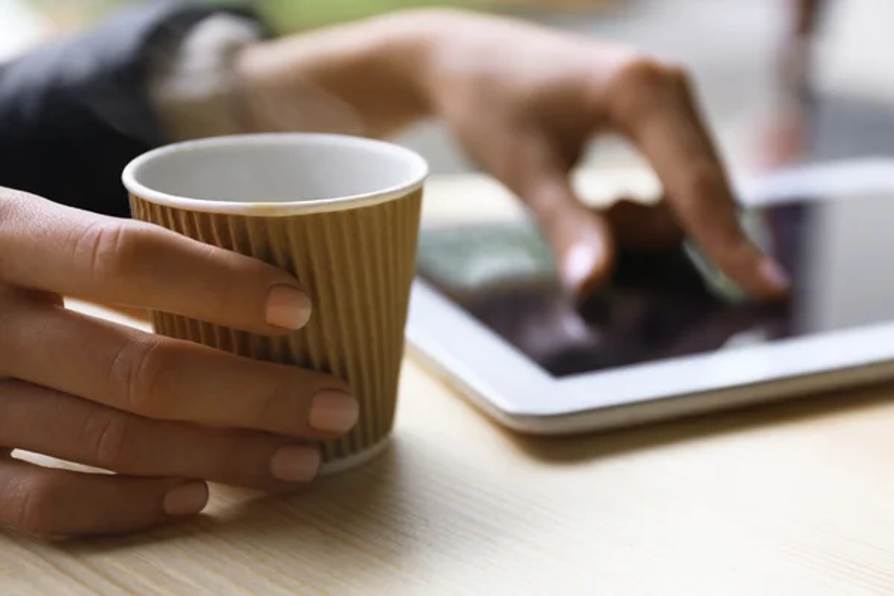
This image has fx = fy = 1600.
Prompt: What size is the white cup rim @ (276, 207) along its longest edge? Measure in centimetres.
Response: 7.9 cm

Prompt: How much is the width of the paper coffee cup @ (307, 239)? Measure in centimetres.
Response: 8.0 cm

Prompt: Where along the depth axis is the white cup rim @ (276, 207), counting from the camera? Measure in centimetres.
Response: 39.5 cm

